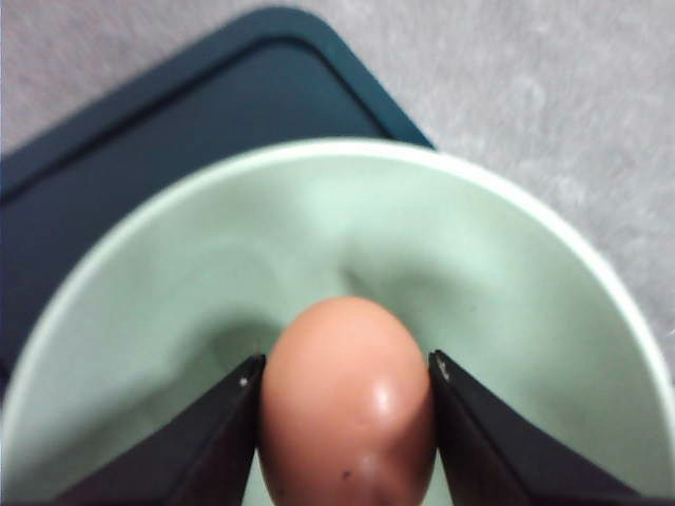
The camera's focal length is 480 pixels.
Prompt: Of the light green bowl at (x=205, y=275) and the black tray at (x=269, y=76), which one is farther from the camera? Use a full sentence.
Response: Between the black tray at (x=269, y=76) and the light green bowl at (x=205, y=275), the greater distance from the camera belongs to the black tray.

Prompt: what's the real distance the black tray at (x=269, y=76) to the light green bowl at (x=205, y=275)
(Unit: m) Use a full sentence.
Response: Measured point to point, the black tray at (x=269, y=76) and the light green bowl at (x=205, y=275) are 0.091 m apart.

